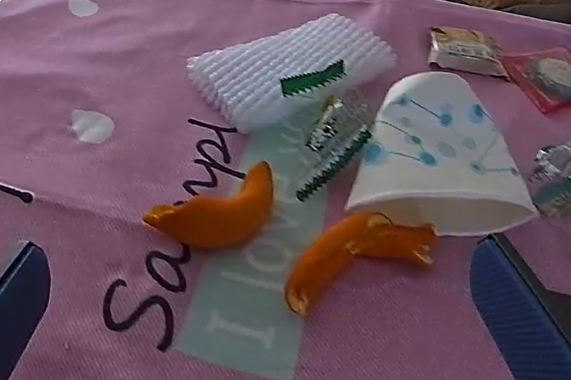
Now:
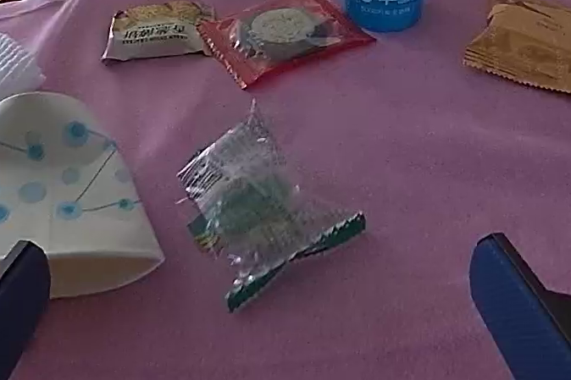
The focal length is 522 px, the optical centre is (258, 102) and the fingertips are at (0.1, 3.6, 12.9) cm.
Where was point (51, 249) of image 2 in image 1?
[476, 191]
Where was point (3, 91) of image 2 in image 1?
[370, 65]
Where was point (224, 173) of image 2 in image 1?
out of view
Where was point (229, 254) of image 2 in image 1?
[566, 221]
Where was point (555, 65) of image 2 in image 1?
out of view
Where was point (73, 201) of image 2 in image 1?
[477, 161]
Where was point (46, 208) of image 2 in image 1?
[461, 163]
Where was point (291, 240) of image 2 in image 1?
out of view
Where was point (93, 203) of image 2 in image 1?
[492, 166]
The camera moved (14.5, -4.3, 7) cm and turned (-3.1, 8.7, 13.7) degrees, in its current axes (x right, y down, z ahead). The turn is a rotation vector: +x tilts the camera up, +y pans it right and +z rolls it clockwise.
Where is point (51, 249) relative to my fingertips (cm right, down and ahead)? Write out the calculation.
In image 1: (476, 191)
Lens distortion: too large to triangulate
Estimated depth: about 16.9 cm
Right of the camera: about -7.3 cm
Down from the camera: about 5.2 cm
Offset = (right, down, depth) - fingertips = (-7.3, 5.2, 16.9) - (0.1, 3.6, 12.9) = (-7.4, 1.6, 4.0) cm
Between the fingers? no
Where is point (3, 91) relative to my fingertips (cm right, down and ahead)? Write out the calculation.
In image 1: (370, 65)
Lens distortion: too large to triangulate
Estimated depth: about 25.4 cm
Right of the camera: about -13.5 cm
Down from the camera: about -0.6 cm
Offset = (right, down, depth) - fingertips = (-13.5, -0.6, 25.4) - (0.1, 3.6, 12.9) = (-13.6, -4.2, 12.5) cm
Between the fingers? no
